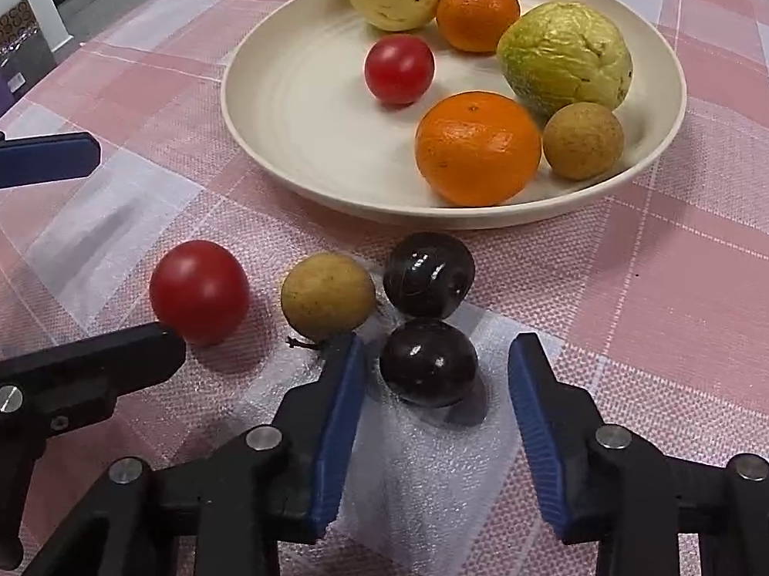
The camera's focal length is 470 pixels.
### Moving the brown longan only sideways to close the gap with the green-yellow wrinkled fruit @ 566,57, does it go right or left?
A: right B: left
A: right

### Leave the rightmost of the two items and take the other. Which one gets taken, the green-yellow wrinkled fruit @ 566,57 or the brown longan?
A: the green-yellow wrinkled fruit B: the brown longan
B: the brown longan

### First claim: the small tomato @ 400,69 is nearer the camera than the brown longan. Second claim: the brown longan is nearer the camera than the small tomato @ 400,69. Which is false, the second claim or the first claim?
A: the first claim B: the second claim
A: the first claim

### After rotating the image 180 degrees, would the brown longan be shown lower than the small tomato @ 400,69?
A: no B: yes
A: no

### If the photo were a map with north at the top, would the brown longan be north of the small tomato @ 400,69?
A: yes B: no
B: no

